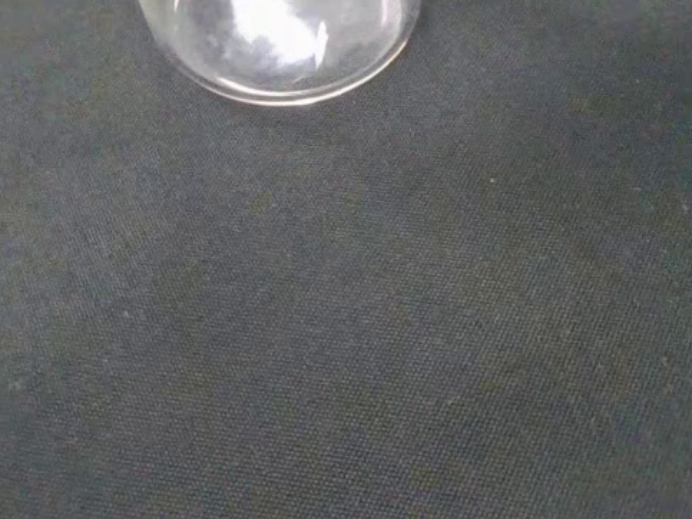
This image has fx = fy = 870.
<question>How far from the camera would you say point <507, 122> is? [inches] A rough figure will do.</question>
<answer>8 in</answer>
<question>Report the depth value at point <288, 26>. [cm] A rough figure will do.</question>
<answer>19 cm</answer>
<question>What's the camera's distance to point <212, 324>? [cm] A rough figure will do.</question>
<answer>17 cm</answer>
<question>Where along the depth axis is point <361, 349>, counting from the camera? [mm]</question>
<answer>168 mm</answer>
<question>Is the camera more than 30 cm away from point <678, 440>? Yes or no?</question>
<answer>no</answer>
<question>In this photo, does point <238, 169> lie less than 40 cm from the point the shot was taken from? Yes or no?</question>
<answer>yes</answer>
